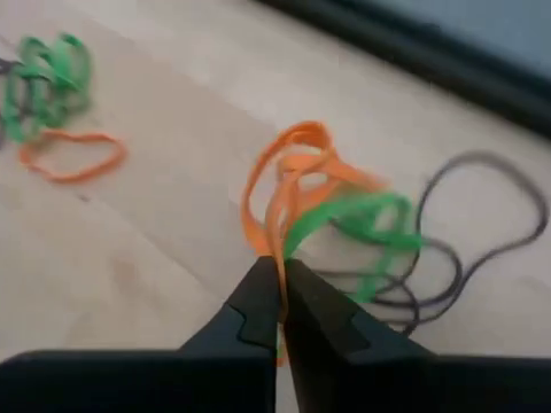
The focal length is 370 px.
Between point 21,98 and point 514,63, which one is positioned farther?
point 21,98

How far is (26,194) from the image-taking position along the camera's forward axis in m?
0.240

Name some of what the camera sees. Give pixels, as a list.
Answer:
- orange rubber band (284, 188)

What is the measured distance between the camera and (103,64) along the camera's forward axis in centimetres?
25.2

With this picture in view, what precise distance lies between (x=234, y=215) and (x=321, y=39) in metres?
0.117

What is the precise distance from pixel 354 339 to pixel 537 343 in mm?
153

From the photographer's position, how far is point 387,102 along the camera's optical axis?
0.208 metres

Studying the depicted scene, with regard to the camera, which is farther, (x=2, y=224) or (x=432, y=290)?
(x=2, y=224)

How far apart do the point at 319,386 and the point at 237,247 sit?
0.138 m

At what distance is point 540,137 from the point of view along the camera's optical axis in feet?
0.625

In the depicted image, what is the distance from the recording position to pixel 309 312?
7.6 centimetres

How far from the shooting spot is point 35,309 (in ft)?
0.721

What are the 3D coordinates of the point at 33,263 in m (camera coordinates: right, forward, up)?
(-0.156, 0.227, -0.037)

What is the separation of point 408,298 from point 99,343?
17.1cm

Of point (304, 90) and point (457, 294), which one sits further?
point (304, 90)

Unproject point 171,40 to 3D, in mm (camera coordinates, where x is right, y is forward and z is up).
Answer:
(-70, 245, 112)

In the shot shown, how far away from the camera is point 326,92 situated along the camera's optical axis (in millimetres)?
216

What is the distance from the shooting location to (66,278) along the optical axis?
22.1cm
